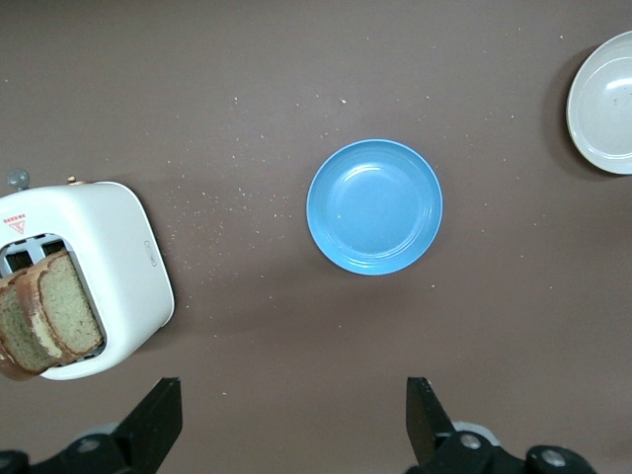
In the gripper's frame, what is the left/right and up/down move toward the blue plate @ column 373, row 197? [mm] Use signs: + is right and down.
90, -91
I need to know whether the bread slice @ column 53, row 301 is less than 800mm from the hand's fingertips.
Yes.
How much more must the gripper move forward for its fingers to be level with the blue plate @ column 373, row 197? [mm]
413
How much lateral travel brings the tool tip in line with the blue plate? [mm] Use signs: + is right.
90
